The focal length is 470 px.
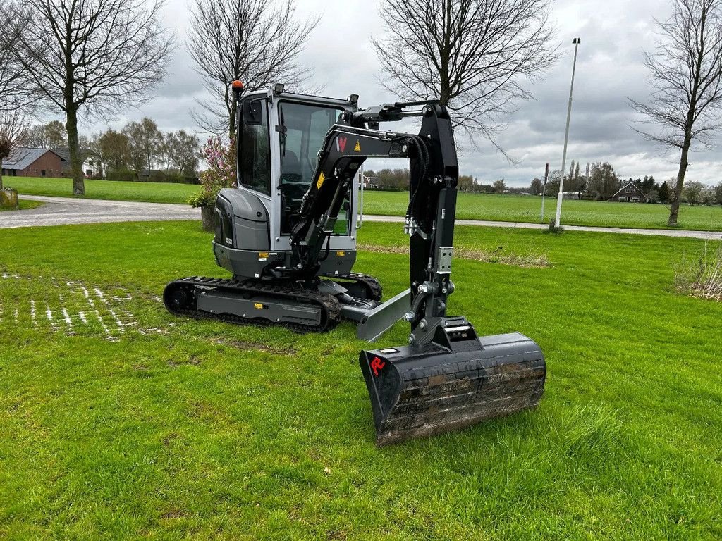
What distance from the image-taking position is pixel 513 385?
385cm

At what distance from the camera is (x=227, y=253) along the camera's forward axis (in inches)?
261

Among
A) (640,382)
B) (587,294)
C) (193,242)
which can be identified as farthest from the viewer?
(193,242)

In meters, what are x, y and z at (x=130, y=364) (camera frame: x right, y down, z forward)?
(-2.47, 1.01, 5.08)

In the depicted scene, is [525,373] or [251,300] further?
[251,300]

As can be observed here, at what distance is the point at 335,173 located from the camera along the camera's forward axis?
5289 mm

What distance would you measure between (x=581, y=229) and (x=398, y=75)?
10519mm

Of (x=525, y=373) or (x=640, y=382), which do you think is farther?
(x=640, y=382)

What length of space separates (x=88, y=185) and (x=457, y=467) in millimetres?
52103

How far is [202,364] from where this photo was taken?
16.9 ft

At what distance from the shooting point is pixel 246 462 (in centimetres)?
334

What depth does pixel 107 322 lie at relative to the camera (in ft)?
21.4

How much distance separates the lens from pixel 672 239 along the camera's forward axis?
60.1 ft

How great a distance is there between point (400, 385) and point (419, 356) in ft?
1.04

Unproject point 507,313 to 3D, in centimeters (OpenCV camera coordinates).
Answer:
(234, 68, 756)

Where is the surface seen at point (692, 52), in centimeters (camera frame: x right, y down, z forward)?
(1458, -959, 2077)

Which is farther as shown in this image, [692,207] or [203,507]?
[692,207]

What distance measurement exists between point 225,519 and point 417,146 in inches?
119

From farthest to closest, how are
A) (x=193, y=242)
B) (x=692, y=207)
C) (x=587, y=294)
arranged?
(x=692, y=207) → (x=193, y=242) → (x=587, y=294)

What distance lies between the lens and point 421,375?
11.3ft

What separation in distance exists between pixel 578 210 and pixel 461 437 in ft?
173

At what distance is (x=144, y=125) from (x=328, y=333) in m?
71.9

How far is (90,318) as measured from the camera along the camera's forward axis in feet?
22.0
